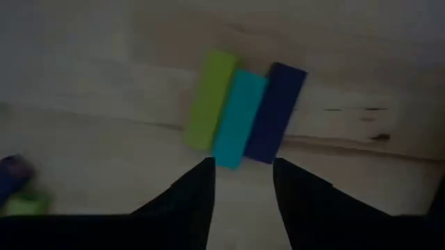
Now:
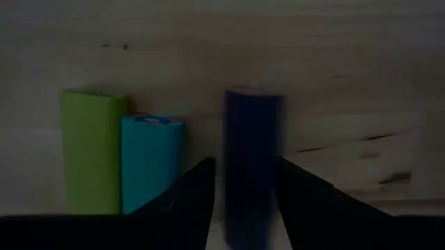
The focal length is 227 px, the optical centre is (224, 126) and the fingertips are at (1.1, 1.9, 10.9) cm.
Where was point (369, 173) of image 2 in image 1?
[365, 130]
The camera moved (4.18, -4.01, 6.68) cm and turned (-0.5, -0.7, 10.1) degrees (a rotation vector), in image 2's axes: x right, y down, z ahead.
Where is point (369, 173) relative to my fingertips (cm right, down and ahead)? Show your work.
Match in image 1: (365, 130)
Lens distortion: small
With the camera's turn undone = (365, 130) rotated by (0.5, 0.7, -10.1) degrees = (367, 103)
Disparity in y = 103 - 173 = -70 px
Pixels from centre = 103 - 126 = -23 px
Depth = (focal length * move down - pixels from centre * move ahead) / disparity = (227 * (-4.01) - (-23) * 6.68) / (-70) = (-910.27 - (-153.64)) / (-70) = -756.63 / (-70) = 10.8 cm
Right of the camera = (x - centre x) * depth / focal length = (369 - 224) * 10.8 / 227 = 6.9 cm
Down from the camera = (y - centre y) * depth / focal length = (173 - 126) * 10.8 / 227 = 2.2 cm
From the fingertips = (right, down, depth) - fingertips = (6.9, 2.2, 10.8) - (1.1, 1.9, 10.9) = (5.8, 0.3, -0.1) cm
Between the fingers? no
